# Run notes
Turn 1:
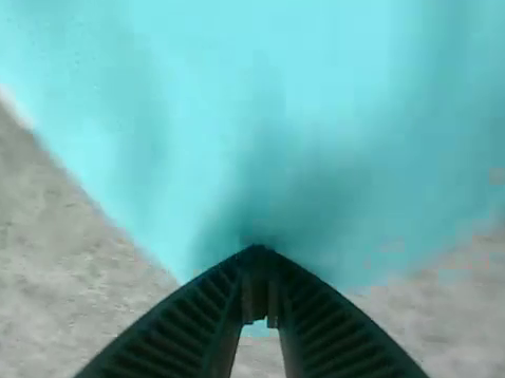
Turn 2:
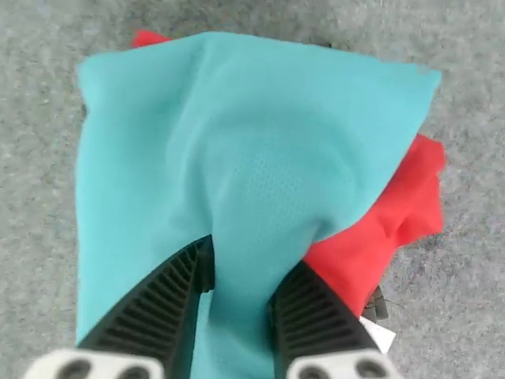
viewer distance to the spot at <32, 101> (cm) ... 23.0
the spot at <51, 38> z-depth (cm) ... 22.3
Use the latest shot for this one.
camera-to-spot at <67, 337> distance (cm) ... 24.6
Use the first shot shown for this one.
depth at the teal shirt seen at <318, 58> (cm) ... 11.3
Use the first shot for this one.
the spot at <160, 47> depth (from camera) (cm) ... 11.7
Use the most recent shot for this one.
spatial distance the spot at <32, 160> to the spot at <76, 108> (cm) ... 4.7
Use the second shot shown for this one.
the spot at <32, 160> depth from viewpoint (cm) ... 23.5
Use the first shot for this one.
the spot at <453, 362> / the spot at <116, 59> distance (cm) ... 14.8
